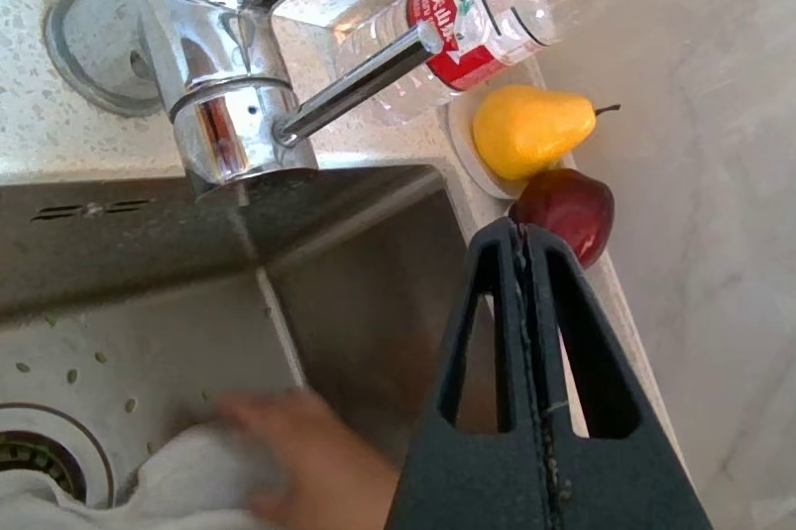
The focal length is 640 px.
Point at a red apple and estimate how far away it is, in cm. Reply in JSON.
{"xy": [565, 209], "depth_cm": 45.2}
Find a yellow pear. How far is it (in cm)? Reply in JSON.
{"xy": [530, 129], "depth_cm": 45.5}
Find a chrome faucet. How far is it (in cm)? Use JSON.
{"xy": [218, 79], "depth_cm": 20.7}
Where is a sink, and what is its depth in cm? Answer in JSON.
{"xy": [70, 327], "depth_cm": 42.4}
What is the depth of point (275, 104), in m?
0.215
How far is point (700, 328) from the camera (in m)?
0.509
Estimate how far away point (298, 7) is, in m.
0.355
